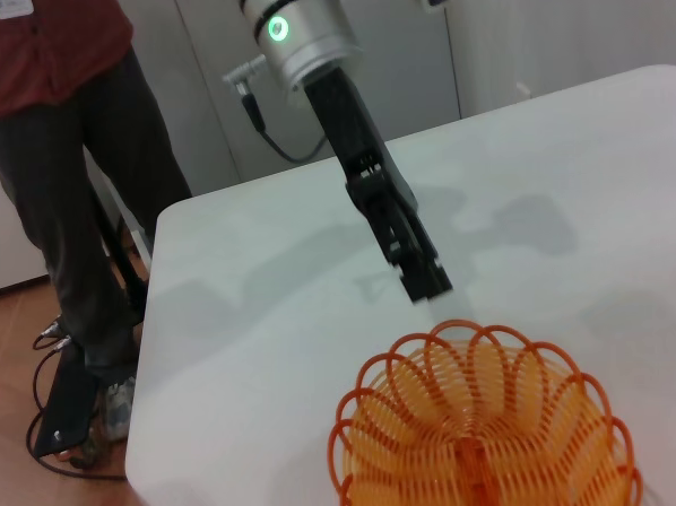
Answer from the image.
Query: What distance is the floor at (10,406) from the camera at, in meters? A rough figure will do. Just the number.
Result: 1.76
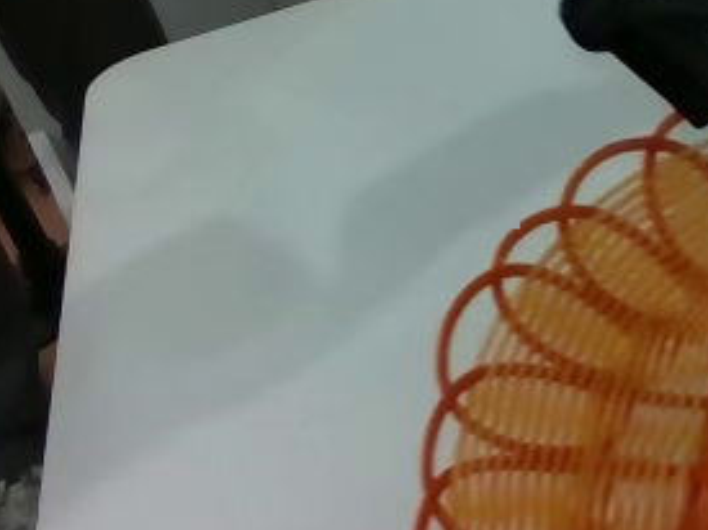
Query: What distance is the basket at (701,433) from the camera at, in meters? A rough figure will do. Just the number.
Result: 0.40
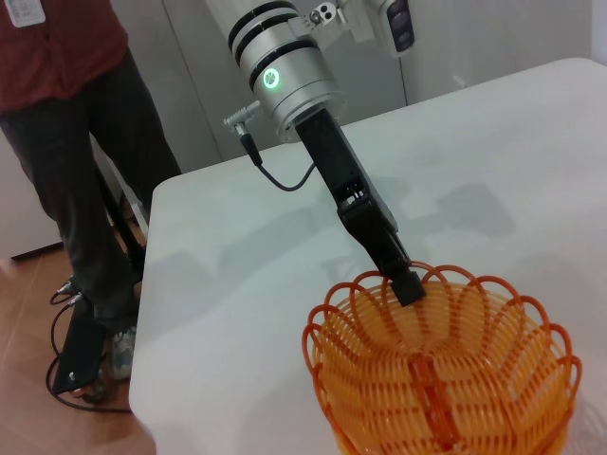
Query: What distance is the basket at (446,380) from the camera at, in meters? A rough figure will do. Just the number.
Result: 0.35
